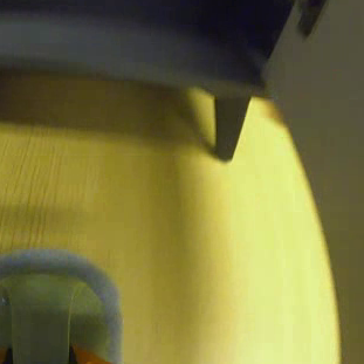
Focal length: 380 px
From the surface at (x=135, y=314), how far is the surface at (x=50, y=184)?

5.9 in

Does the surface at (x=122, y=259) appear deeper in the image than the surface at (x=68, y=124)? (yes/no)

no

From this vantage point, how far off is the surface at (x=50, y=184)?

12.9 in

